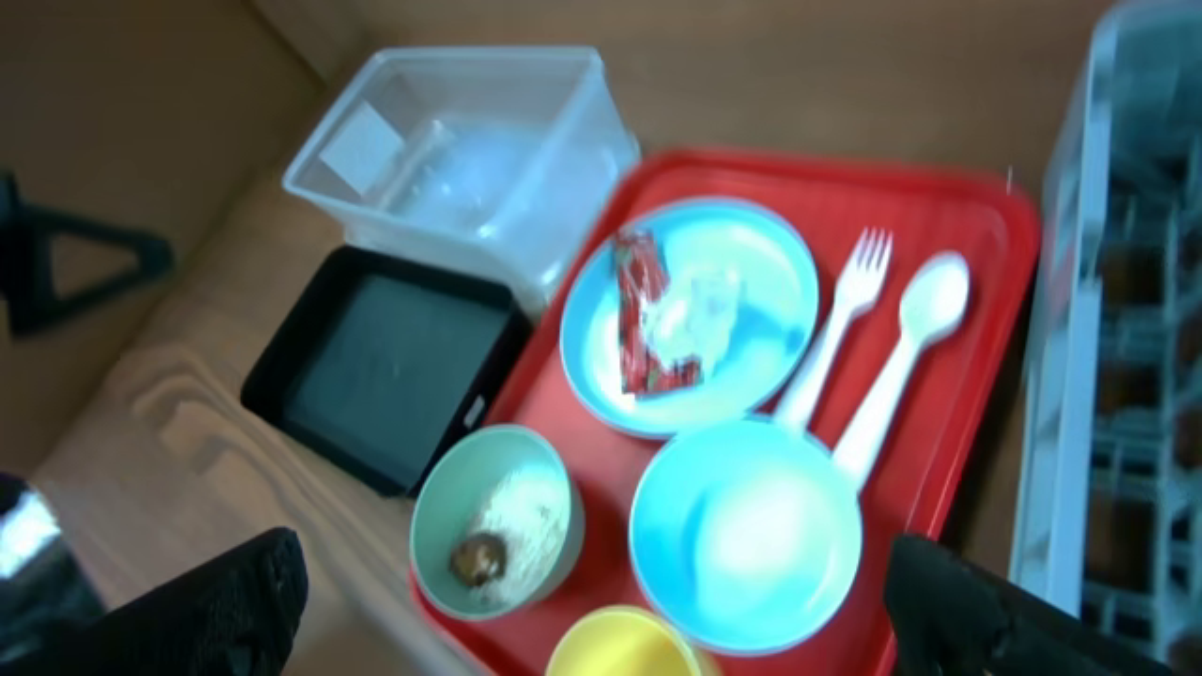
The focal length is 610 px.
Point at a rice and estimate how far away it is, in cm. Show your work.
Pixel: (523, 507)
Endpoints: (487, 601), (544, 469)
Span in pixels = sqrt((544 - 487)^2 + (601 - 469)^2) = 144 px
Actual span: about 9.0 cm
Distance from the camera = focal length * actual span / span in pixels = 610 * 9.0 / 144 = 38.1 cm
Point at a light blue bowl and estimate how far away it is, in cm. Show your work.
Pixel: (748, 618)
Endpoints: (631, 560), (860, 515)
Span in pixels = sqrt((860 - 631)^2 + (560 - 515)^2) = 233 px
Actual span: about 11.9 cm
Distance from the camera = focal length * actual span / span in pixels = 610 * 11.9 / 233 = 31.2 cm
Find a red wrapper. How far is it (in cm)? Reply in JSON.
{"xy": [648, 378], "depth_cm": 41.5}
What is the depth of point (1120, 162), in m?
0.344
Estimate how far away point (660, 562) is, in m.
0.339
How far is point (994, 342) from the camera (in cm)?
33.0
